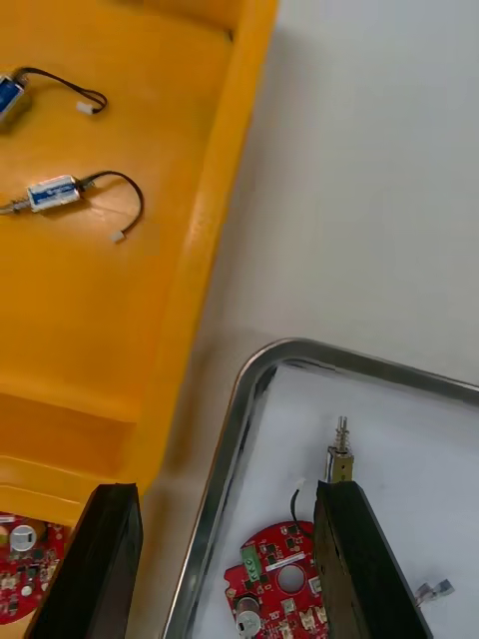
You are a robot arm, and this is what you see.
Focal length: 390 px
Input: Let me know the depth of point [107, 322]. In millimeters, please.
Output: 261 mm
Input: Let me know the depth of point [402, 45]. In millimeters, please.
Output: 260 mm
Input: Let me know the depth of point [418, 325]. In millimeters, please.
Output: 271 mm
